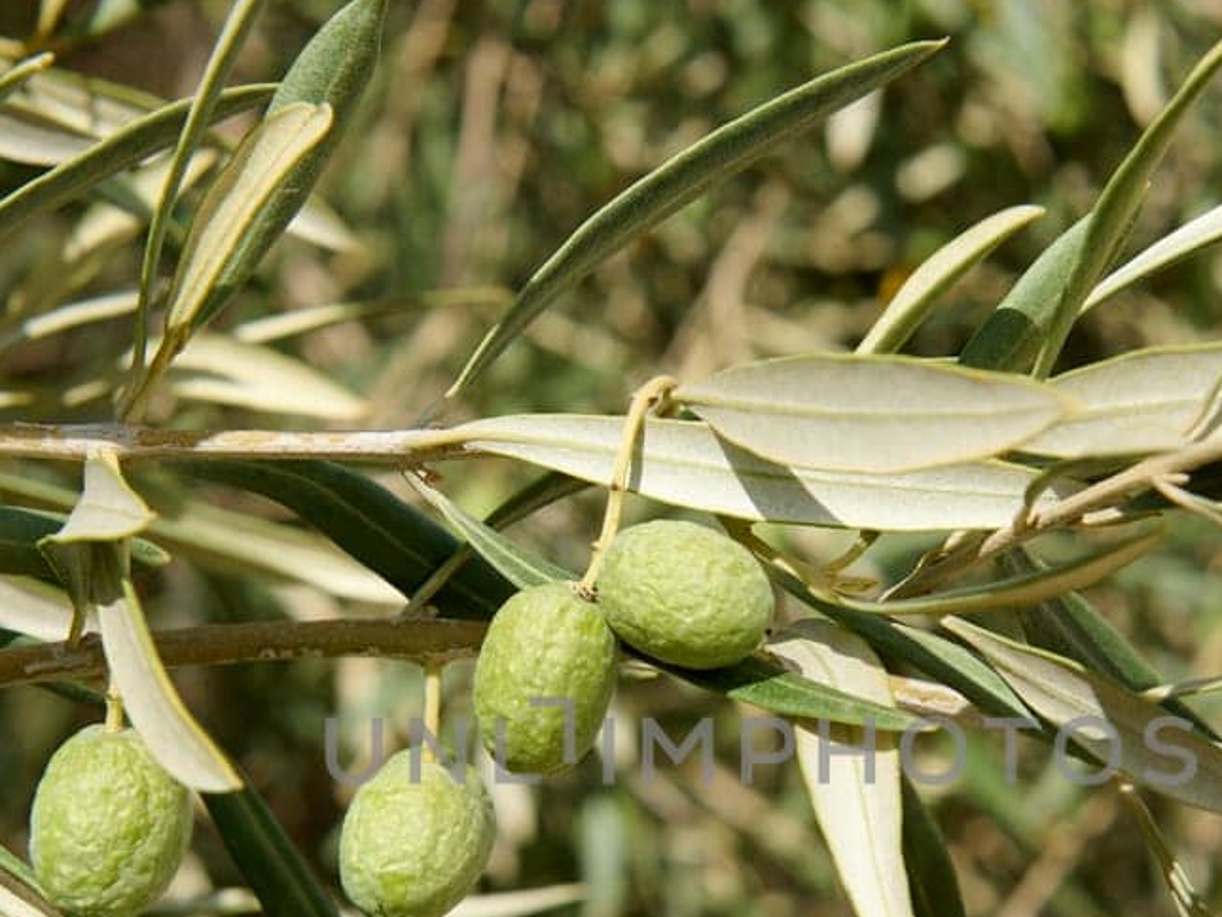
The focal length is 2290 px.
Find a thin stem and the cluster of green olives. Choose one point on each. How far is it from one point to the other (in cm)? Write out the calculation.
Thin stem: at (622, 476), depth ≈ 21.6 cm
Cluster of green olives: at (415, 789), depth ≈ 23.2 cm
Difference across the image ≈ 3.7 cm
Depth difference = 23.2 - 21.6 = 1.6 cm
Straight-line distance = √(difference across the image² + depth difference²) = √(3.7² + 1.6²) = 4.0 cm
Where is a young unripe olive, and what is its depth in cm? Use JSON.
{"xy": [107, 828], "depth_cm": 21.9}
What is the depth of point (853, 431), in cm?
20.6
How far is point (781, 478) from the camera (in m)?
0.219
